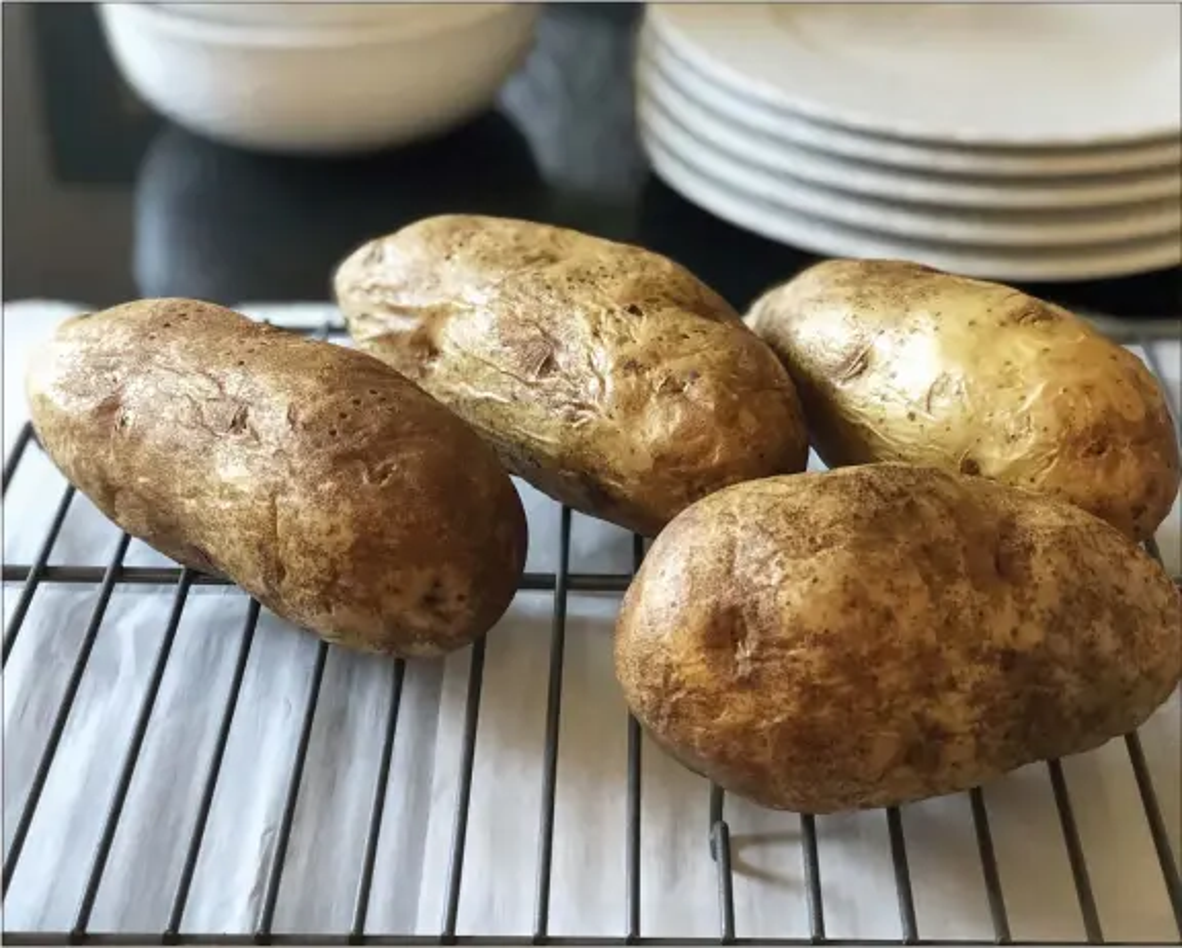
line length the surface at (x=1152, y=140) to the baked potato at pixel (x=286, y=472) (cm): 28
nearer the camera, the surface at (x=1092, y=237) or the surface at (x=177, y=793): surface at (x=177, y=793)
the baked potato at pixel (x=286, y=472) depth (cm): 51
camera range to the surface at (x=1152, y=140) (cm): 64
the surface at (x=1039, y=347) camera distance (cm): 53
